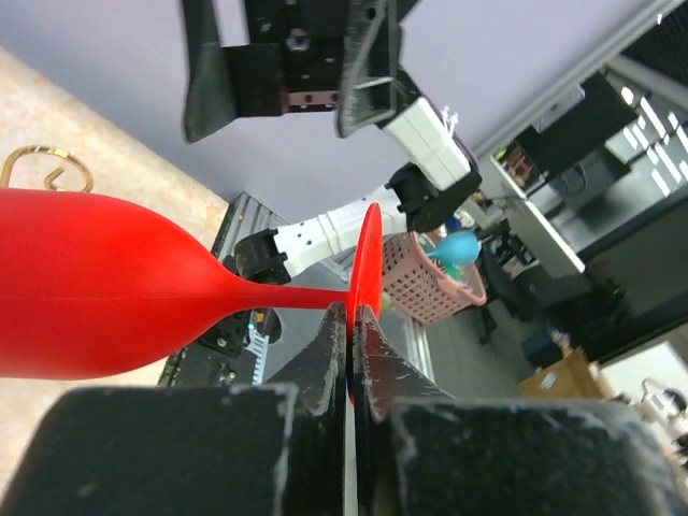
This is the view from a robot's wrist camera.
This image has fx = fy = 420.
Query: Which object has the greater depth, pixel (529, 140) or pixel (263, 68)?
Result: pixel (529, 140)
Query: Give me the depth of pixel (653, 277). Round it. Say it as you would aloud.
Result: three hundred sixty-three centimetres
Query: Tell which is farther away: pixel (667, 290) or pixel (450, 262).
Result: pixel (667, 290)
